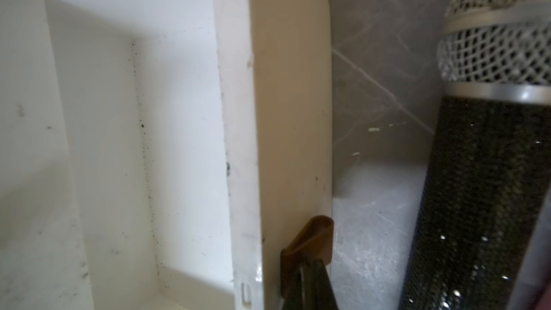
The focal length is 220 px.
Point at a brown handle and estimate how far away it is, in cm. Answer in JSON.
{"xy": [308, 237], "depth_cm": 10.6}
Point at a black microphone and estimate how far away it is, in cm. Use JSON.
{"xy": [491, 185], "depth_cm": 7.9}
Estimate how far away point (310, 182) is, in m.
0.114
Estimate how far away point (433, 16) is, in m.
0.112
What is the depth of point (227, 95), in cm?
7.4
